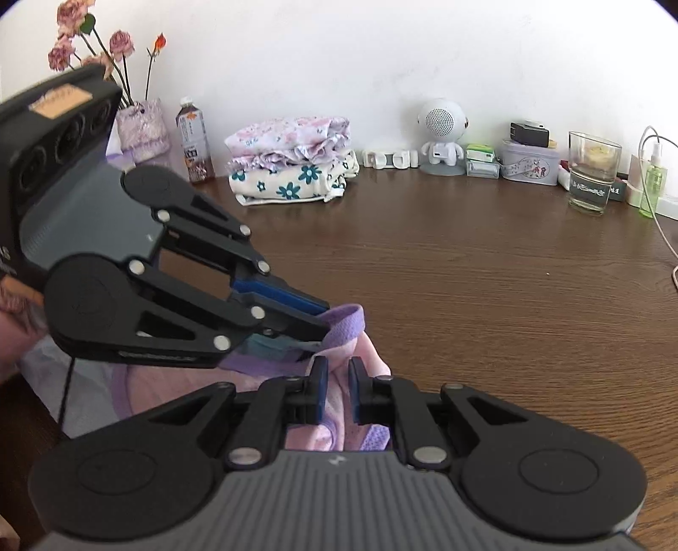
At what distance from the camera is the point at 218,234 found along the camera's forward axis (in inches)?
6.40

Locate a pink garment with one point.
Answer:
(339, 382)

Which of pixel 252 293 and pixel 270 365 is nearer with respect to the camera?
pixel 252 293

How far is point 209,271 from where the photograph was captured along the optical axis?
303 mm

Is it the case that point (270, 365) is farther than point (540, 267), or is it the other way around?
point (540, 267)

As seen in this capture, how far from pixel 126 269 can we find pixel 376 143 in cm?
54.8

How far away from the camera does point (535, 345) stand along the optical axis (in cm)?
17.7

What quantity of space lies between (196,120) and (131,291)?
0.634 m

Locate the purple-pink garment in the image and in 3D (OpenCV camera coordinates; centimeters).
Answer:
(343, 326), at (0.2, 2.1, 16.2)

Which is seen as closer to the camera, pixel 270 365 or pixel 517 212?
pixel 270 365

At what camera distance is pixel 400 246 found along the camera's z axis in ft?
0.983

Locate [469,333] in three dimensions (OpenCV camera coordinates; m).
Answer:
(0.087, 0.031, 0.196)

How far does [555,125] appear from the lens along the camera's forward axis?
42.7 centimetres

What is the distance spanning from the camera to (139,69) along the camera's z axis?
55.9 centimetres

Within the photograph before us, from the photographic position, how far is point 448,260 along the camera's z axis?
0.271 meters

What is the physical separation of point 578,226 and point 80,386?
20.98 inches

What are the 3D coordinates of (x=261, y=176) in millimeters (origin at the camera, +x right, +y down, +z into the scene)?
(-112, -159, 429)

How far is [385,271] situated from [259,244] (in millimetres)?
150

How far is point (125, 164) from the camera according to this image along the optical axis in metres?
0.555
